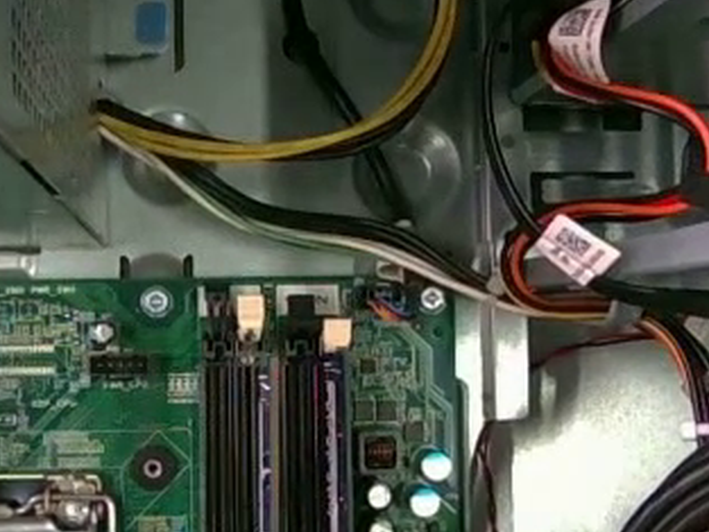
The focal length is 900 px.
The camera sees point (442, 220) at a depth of 25 cm.
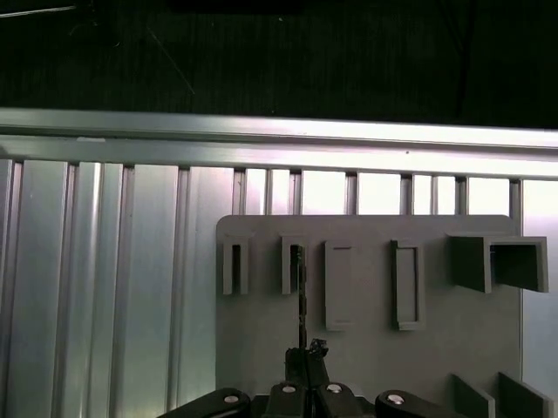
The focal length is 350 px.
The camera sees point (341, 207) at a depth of 24 cm.
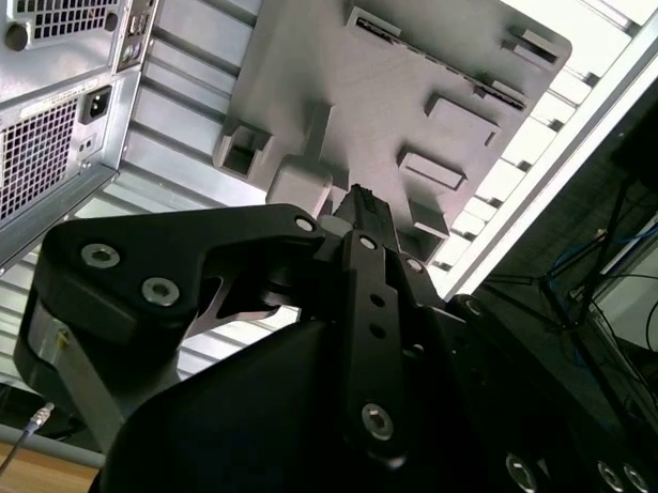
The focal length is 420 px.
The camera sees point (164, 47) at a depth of 32 cm.
